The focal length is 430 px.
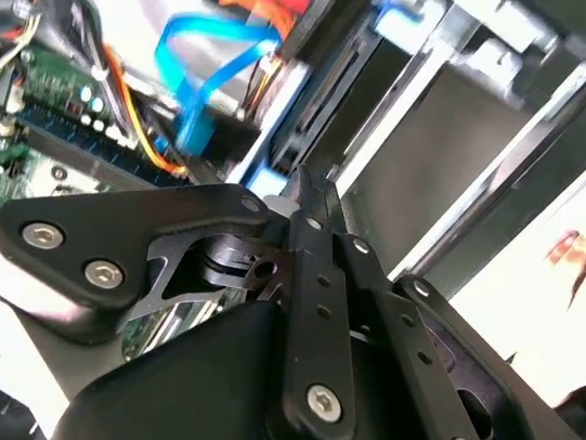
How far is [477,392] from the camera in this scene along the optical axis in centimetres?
10.2

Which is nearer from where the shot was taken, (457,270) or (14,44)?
(457,270)

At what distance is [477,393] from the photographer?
4.03 inches

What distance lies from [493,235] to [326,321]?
11.0 centimetres

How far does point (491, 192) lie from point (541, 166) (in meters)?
0.019

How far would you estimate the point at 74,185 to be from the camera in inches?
12.75

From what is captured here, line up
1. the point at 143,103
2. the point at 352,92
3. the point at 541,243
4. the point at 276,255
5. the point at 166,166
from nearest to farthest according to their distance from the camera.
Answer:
the point at 276,255 → the point at 352,92 → the point at 143,103 → the point at 166,166 → the point at 541,243

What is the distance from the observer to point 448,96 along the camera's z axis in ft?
0.840

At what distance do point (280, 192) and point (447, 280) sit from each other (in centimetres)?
7.8

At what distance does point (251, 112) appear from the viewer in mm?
236

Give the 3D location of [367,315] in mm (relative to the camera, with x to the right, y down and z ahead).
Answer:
(18, 23, 102)

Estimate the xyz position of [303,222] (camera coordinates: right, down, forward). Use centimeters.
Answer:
(0.3, 0.1, 12.6)

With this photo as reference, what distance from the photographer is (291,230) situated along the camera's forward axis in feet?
0.397

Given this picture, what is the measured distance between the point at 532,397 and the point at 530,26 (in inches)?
4.29

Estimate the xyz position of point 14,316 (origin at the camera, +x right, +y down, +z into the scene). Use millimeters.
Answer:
(-45, 16, 68)

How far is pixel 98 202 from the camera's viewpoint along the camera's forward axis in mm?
87

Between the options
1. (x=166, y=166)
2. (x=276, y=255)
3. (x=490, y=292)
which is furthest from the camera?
(x=490, y=292)

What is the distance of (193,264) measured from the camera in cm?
11.2

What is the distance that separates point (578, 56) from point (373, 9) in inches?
2.69

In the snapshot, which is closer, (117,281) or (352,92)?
(117,281)

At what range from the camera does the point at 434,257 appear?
0.576 ft

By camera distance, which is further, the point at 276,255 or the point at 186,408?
the point at 276,255

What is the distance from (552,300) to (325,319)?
385mm
